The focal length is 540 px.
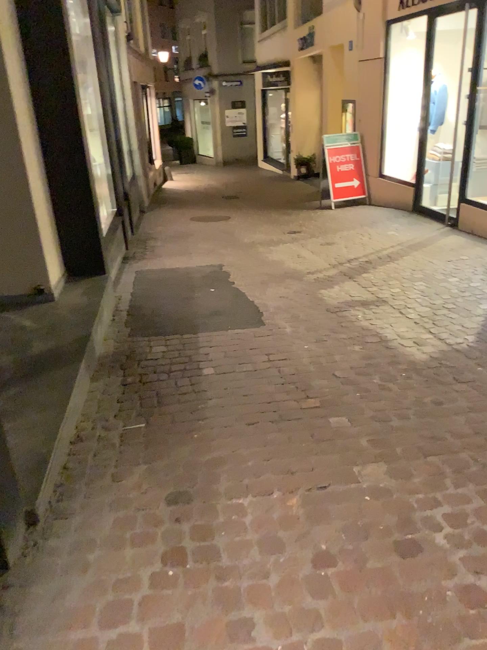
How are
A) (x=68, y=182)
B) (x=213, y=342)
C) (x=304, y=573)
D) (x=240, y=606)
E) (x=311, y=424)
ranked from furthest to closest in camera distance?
1. (x=68, y=182)
2. (x=213, y=342)
3. (x=311, y=424)
4. (x=304, y=573)
5. (x=240, y=606)

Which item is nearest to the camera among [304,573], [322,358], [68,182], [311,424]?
[304,573]

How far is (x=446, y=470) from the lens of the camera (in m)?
2.17

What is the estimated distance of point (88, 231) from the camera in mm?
4395

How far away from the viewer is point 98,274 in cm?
453

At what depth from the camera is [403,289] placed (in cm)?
453

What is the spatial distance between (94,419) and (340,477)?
1.26 meters

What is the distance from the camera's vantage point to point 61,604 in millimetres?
1597

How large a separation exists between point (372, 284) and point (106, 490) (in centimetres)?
325

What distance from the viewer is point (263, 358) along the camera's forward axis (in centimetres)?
334

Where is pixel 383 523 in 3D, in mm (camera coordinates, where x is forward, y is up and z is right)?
(1892, -720, 494)

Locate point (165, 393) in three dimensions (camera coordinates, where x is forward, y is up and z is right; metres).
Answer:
(2.94, -0.41, -0.42)

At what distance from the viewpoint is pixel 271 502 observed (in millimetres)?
2014

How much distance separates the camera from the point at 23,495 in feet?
6.71

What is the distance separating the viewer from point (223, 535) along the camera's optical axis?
1.85 m

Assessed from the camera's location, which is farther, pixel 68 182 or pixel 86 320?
pixel 68 182

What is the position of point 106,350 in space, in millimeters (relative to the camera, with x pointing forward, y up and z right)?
(3516, -212, -887)

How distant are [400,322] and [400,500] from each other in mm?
1987

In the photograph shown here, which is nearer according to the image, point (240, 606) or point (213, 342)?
point (240, 606)

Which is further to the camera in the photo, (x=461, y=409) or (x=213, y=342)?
(x=213, y=342)

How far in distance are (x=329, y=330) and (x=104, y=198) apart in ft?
8.33

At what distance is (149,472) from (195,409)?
570mm

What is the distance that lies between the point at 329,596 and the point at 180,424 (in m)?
1.20
